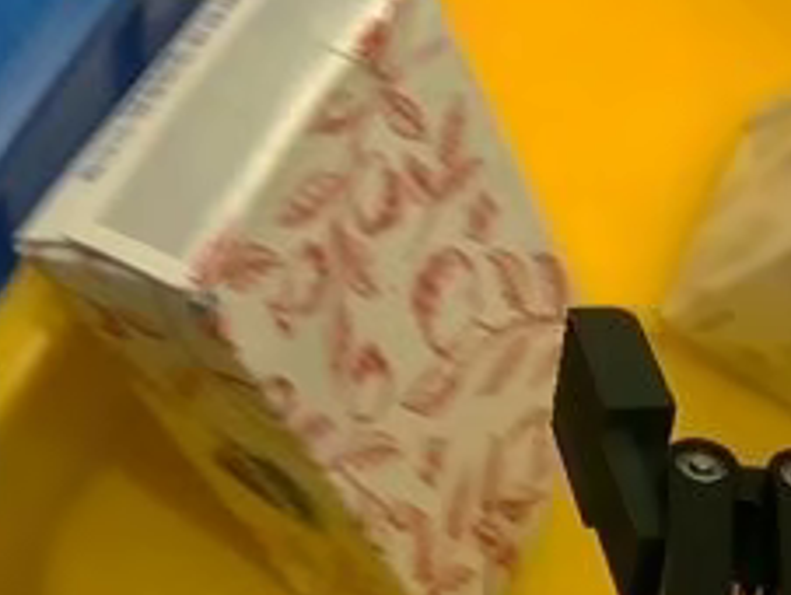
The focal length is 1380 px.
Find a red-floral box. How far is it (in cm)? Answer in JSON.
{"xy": [299, 236], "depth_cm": 18.3}
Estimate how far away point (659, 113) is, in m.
0.308
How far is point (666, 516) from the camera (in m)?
0.147
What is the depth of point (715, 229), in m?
0.273
